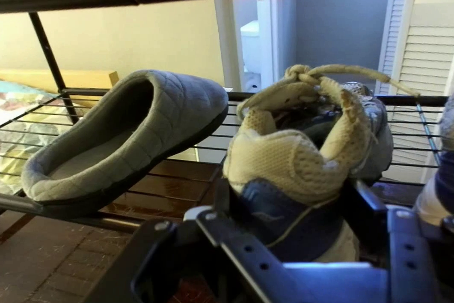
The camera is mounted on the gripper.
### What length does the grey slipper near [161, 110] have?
I'd put the grey slipper near [161, 110] at 21.9 centimeters.

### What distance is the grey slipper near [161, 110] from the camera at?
Estimated at 28.9 centimeters.

